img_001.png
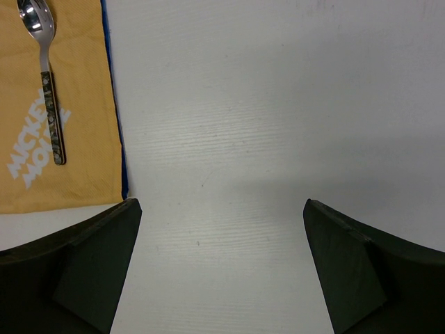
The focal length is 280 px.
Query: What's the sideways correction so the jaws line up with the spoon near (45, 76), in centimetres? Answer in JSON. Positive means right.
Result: {"right_cm": -21.6}
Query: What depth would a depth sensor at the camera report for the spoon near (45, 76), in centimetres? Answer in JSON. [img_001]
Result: {"answer_cm": 33.2}
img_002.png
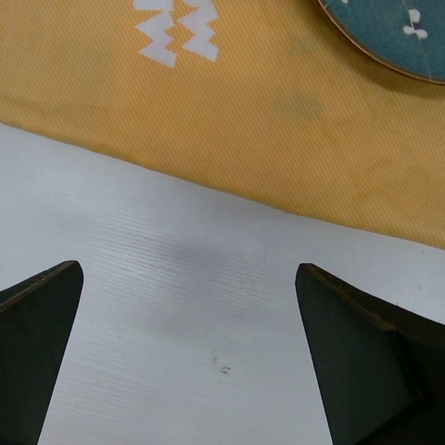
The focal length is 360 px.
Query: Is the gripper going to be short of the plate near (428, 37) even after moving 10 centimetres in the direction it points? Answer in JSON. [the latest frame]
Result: {"answer": true}
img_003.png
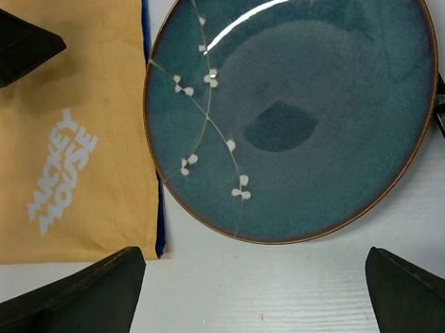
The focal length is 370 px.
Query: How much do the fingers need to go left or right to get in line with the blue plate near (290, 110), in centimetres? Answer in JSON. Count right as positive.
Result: {"right_cm": 2.6}
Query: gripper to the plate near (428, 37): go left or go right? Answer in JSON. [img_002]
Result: {"answer": "right"}
